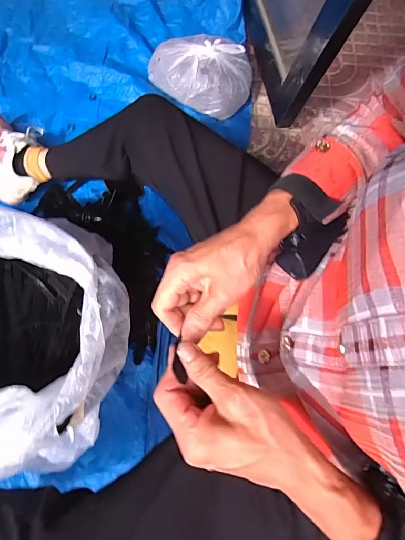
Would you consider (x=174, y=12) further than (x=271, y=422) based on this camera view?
Yes

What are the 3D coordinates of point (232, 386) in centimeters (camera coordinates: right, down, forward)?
(1.7, 7.7, 27.2)

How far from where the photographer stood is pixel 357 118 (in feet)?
1.10

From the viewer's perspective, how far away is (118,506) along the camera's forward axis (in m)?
0.44

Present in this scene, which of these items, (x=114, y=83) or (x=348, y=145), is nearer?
(x=348, y=145)

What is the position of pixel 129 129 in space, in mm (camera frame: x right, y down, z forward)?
(-122, -234, 549)

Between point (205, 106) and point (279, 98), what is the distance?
0.20 meters

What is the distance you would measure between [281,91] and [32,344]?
2.768 ft

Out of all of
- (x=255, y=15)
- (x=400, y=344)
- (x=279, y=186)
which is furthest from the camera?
(x=255, y=15)

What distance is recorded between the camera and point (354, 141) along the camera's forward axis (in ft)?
1.08

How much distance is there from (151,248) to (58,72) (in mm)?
565

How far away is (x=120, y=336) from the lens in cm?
47.5

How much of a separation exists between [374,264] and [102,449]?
2.236ft

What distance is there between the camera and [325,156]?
0.33 meters

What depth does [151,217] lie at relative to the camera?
829mm

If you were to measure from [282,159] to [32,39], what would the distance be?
2.607 feet

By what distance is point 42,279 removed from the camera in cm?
47.8

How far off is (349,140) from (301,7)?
974 millimetres

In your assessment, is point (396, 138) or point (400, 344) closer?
point (400, 344)

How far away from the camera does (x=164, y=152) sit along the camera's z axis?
0.52 m

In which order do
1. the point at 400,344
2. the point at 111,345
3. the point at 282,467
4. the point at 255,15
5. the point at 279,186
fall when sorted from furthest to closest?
1. the point at 255,15
2. the point at 111,345
3. the point at 279,186
4. the point at 282,467
5. the point at 400,344

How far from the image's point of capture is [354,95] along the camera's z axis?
3.390 ft

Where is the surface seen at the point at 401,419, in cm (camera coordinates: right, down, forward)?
(9.5, 7.0, 20.9)
